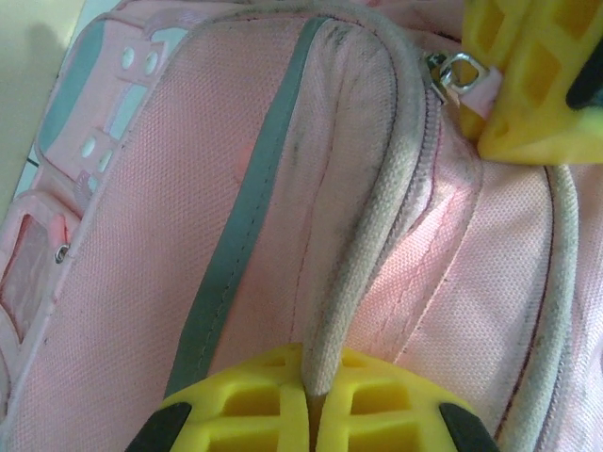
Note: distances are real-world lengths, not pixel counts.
A straight line from pixel 492,249 to pixel 494,82 would be thirty-eight millimetres long.
Pixel 379,221 sits sixty-six millimetres from the camera.
The vector from pixel 223,193 to pixel 154,158 has a length of thirty-four millimetres.
The range from the camera to pixel 223,193 is one hundred seventeen millimetres.
Pixel 492,249 has a depth from the camera of eighty-six millimetres.
Measured from the camera, pixel 494,82 is eighty-four millimetres away.
